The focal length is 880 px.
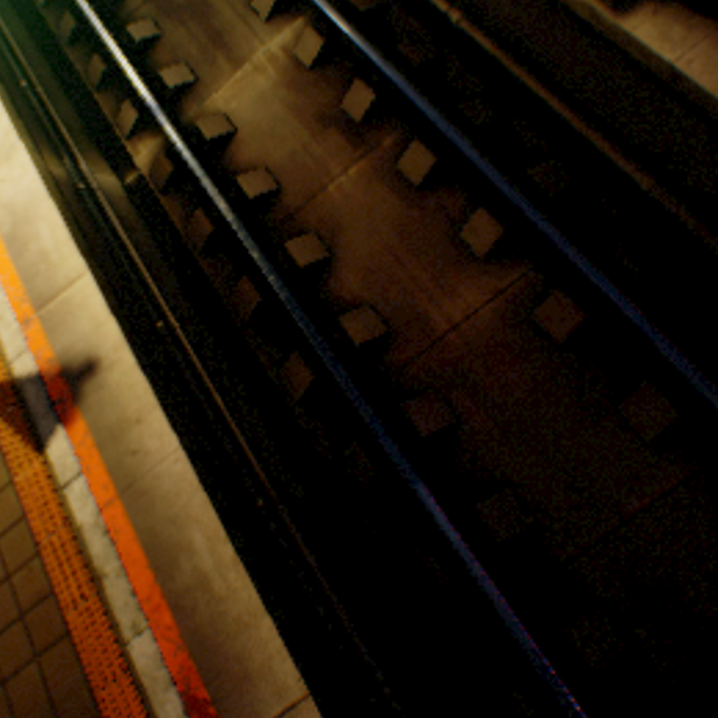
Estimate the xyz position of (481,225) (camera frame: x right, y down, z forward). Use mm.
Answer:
(1009, -1175, 7705)

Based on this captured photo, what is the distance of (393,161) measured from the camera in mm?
8384

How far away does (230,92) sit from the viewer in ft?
30.8

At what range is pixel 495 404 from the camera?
7309mm

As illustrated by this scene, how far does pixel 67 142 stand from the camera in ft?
30.9

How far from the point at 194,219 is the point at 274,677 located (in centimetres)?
470

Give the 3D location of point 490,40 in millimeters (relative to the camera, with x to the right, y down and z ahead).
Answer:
(1165, -2954, 8146)

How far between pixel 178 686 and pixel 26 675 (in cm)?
131

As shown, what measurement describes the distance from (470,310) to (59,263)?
370 centimetres

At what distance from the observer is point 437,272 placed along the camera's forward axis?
25.8 feet

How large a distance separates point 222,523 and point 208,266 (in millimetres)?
3182

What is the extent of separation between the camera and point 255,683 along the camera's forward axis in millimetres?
5947

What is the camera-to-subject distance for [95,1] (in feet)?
34.3

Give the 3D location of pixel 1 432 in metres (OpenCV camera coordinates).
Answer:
(-3.10, 0.62, 7.33)

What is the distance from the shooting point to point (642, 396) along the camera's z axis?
683 centimetres

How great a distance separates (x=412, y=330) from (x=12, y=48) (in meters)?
6.52

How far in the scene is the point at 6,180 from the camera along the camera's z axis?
27.5 feet
